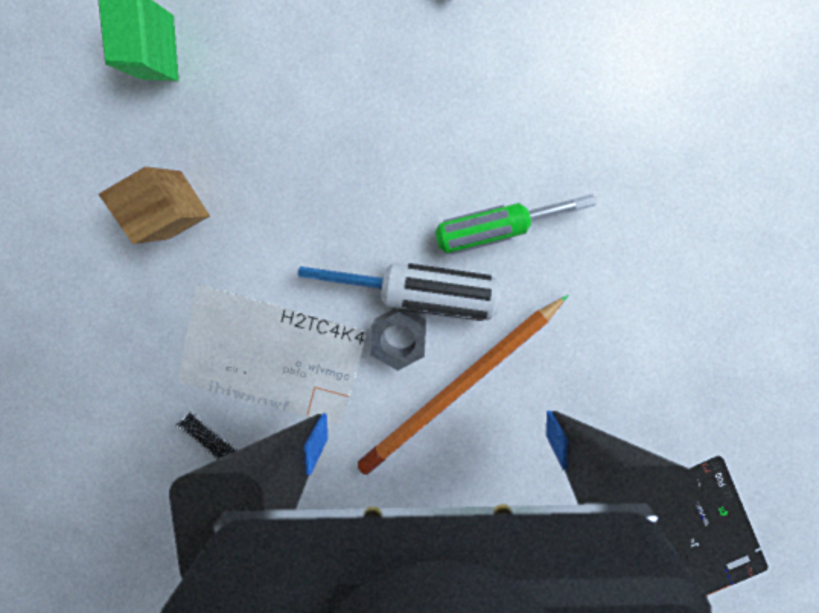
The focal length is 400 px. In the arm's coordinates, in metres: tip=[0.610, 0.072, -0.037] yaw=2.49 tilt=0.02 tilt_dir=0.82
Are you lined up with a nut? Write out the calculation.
Nut: pixel (391, 352)
Where the gripper would land: (437, 379)
Offset right in the image: about -0.022 m
Offset up in the image: about 0.019 m
Image right, in the arm's axes = (cos(yaw), sin(yaw)) = (cos(2.49), sin(2.49)) = (-0.795, 0.606)
Image up, in the arm's axes = (-sin(yaw), cos(yaw)) = (-0.606, -0.795)
Move = offset right * image right + offset up * image up = -0.022 * (-0.795, 0.606) + 0.019 * (-0.606, -0.795) = (0.006, -0.028) m
Goal = tip + move = (0.610, 0.072) + (0.006, -0.028) = (0.616, 0.044) m
Length of the move = sqrt(0.006^2 + (-0.028)^2) = 0.029 m
Lined up (within 0.02 m)? 0.029 >= 0.02, so no
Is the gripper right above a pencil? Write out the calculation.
Pencil: pixel (458, 387)
Where the gripper would land: (437, 379)
Offset right in the image: about 0.011 m
Offset up in the image: about 0.000 m
Image right, in the arm's axes = (cos(yaw), sin(yaw)) = (cos(2.49), sin(2.49)) = (-0.795, 0.606)
Image up, in the arm's axes = (-sin(yaw), cos(yaw)) = (-0.606, -0.795)
Move = offset right * image right + offset up * image up = 0.011 * (-0.795, 0.606) + 0.000 * (-0.606, -0.795) = (-0.009, 0.007) m
Goal = tip + move = (0.610, 0.072) + (-0.009, 0.007) = (0.601, 0.079) m
Length of the move = sqrt((-0.009)^2 + 0.007^2) = 0.011 m
Lined up (within 0.02 m)? 0.011 < 0.02, so yes
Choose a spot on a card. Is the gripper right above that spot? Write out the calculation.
Card: pixel (270, 355)
Where the gripper would land: (437, 379)
Offset right in the image: about -0.084 m
Offset up in the image: about 0.015 m
Image right, in the arm's axes = (cos(yaw), sin(yaw)) = (cos(2.49), sin(2.49)) = (-0.795, 0.606)
Image up, in the arm's axes = (-sin(yaw), cos(yaw)) = (-0.606, -0.795)
Move = offset right * image right + offset up * image up = -0.084 * (-0.795, 0.606) + 0.015 * (-0.606, -0.795) = (0.058, -0.063) m
Goal = tip + move = (0.610, 0.072) + (0.058, -0.063) = (0.668, 0.009) m
Length of the move = sqrt(0.058^2 + (-0.063)^2) = 0.086 m
Lined up (within 0.02 m)? 0.086 >= 0.02, so no
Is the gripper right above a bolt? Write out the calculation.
Bolt: pixel (204, 435)
Where the gripper would land: (437, 379)
Offset right in the image: about -0.116 m
Offset up in the image: about -0.023 m
Image right, in the arm's axes = (cos(yaw), sin(yaw)) = (cos(2.49), sin(2.49)) = (-0.795, 0.606)
Image up, in the arm's axes = (-sin(yaw), cos(yaw)) = (-0.606, -0.795)
Move = offset right * image right + offset up * image up = -0.116 * (-0.795, 0.606) + (-0.023) * (-0.606, -0.795) = (0.106, -0.052) m
Goal = tip + move = (0.610, 0.072) + (0.106, -0.052) = (0.716, 0.020) m
Length of the move = sqrt(0.106^2 + (-0.052)^2) = 0.118 m
Lined up (within 0.02 m)? 0.118 >= 0.02, so no
